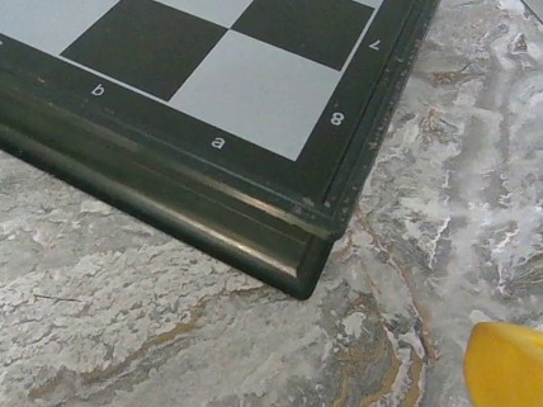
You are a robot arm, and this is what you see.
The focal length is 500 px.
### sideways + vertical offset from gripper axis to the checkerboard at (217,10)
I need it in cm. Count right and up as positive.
-0.1, 4.7

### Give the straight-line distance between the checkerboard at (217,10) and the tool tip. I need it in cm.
11.9

